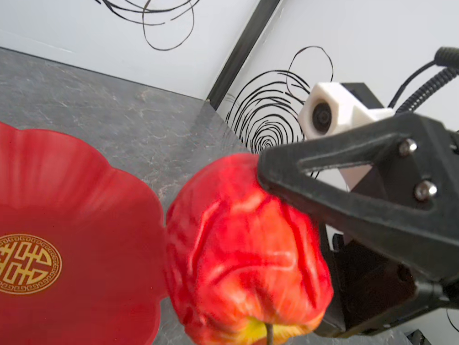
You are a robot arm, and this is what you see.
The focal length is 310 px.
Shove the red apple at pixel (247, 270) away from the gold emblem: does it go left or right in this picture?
right
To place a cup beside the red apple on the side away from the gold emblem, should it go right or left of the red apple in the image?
right
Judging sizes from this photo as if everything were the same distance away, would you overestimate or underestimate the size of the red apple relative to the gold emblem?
overestimate
